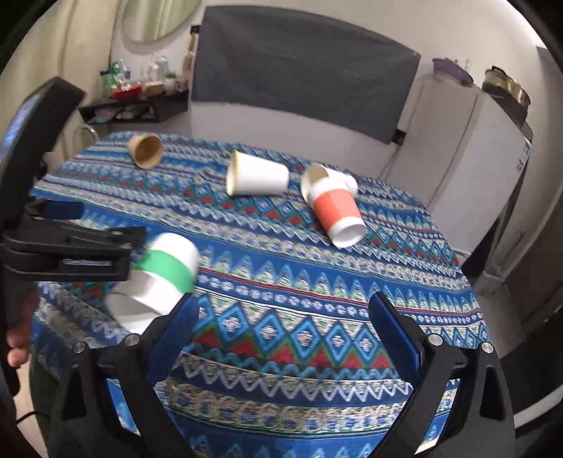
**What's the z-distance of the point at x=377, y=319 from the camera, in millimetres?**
96 mm

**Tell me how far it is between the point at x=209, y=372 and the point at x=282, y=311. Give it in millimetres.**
100 mm

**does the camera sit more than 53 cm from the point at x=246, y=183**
No

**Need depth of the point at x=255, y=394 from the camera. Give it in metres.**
0.148 m

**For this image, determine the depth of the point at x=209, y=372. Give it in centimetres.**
15.4 cm

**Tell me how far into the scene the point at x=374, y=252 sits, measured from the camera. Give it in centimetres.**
32.4 cm

